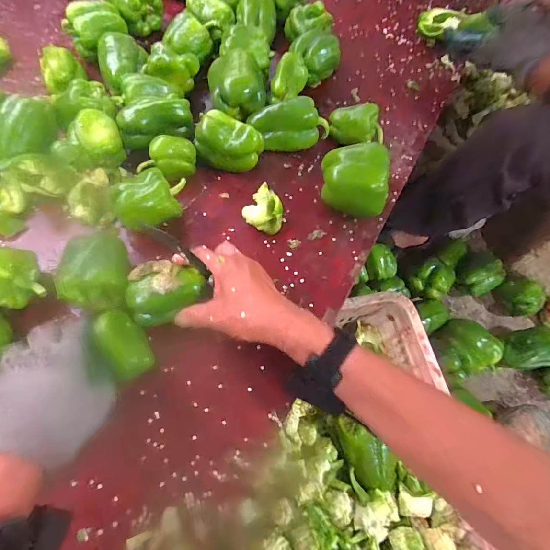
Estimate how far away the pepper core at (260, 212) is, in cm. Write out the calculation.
Edges: (273, 190), (248, 224)
Physical size ≈ 6.2 cm
Apparent size = √((273 - 248)² + (224 - 190)²) = 42 px
Focal length ≈ 360 px
Distance from the camera = focal length × physical size / apparent size = 360 × 6.2 / 42 = 53.1 cm
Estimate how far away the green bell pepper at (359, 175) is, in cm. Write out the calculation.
Edges: (358, 143), (358, 217)
Physical size ≈ 10.8 cm
Apparent size = 217 - 143 = 74 px
Distance from the camera = focal length × physical size / apparent size = 360 × 10.8 / 74 = 52.5 cm
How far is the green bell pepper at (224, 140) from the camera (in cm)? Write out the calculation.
Edges: (194, 128), (258, 159)
Physical size ≈ 11.2 cm
Apparent size = √((258 - 194)² + (159 - 128)²) = 71 px
Distance from the camera = focal length × physical size / apparent size = 360 × 11.2 / 71 = 56.8 cm
